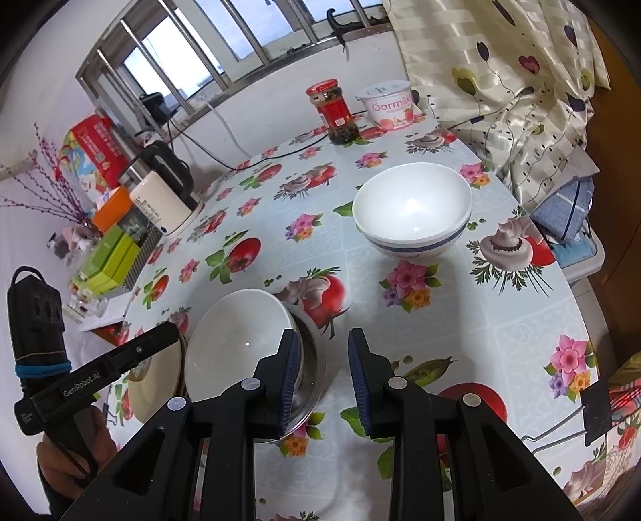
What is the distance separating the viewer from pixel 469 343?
0.543 ft

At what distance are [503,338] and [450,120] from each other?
0.512 metres

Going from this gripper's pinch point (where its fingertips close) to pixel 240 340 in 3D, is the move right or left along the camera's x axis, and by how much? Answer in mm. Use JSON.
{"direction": "left", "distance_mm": 71}

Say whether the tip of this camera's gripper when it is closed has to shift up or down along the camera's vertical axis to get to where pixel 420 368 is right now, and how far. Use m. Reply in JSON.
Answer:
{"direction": "down", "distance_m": 0.039}

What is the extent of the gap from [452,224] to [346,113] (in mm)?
331

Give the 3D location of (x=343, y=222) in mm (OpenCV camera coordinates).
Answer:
(29, -64, 311)

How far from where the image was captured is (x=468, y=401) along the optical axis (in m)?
0.062

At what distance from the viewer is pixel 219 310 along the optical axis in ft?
0.677

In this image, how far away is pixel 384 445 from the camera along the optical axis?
0.487 ft

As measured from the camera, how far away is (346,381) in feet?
0.636

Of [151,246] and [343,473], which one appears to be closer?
[343,473]

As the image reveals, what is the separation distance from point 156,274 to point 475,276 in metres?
0.615

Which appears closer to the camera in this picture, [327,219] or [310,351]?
[310,351]

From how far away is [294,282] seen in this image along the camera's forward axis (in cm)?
28.6

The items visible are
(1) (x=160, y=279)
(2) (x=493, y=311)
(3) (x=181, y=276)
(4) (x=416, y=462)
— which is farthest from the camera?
(1) (x=160, y=279)

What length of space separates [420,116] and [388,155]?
0.575 ft

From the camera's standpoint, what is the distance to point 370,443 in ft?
0.505

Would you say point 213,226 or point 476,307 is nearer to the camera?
point 476,307

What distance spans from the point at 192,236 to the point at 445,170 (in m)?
0.514

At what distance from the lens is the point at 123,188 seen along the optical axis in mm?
550

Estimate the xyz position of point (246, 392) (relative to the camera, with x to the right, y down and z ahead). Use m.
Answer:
(-0.025, 0.040, 0.074)

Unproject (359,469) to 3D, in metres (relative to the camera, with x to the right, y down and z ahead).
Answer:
(0.030, 0.151, 0.143)

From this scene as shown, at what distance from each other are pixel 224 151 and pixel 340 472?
0.811m

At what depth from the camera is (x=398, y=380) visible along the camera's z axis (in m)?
0.078

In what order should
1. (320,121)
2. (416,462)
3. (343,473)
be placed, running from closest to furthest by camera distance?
(416,462), (343,473), (320,121)

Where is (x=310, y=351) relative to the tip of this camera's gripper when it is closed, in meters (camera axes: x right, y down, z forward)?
(-0.009, 0.023, 0.052)

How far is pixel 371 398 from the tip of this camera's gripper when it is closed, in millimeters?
58
